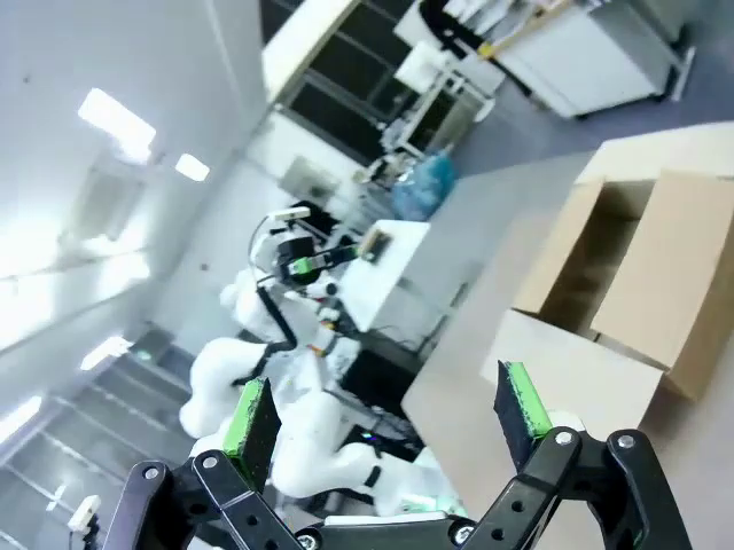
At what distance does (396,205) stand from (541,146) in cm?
172.0

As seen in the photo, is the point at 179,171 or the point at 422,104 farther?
the point at 422,104

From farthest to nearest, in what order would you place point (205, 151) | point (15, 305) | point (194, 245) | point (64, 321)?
point (194, 245), point (205, 151), point (64, 321), point (15, 305)

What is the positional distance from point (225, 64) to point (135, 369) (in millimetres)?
3342

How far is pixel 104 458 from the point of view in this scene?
2994mm

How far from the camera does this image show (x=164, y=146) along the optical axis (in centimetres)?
309.6

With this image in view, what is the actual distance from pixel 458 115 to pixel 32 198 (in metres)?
4.480

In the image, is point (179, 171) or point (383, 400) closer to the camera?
point (383, 400)

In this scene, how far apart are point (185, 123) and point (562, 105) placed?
9.997 feet

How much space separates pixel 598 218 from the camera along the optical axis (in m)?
0.681

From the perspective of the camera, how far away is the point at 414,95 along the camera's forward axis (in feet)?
15.625

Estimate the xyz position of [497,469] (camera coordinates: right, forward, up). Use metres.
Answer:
(0.214, 0.626, -0.306)

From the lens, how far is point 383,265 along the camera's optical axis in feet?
6.737

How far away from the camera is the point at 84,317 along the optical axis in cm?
315.6

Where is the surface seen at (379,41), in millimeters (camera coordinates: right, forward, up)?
(146, 4873, 3199)

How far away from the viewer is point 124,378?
3.936 meters

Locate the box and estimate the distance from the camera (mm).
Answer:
(574,372), 467 mm

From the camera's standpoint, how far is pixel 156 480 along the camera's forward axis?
86 mm
